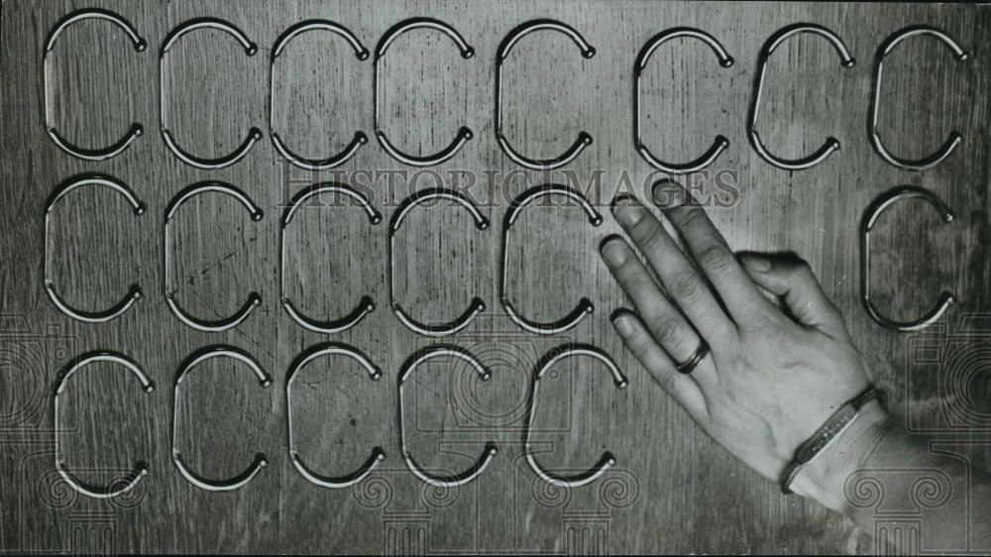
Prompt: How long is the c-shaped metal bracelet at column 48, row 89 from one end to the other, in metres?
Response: approximately 0.095 metres

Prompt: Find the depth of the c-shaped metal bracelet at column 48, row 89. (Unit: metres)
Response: approximately 0.878 metres

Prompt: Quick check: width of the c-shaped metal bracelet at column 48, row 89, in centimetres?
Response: approximately 6.4 centimetres

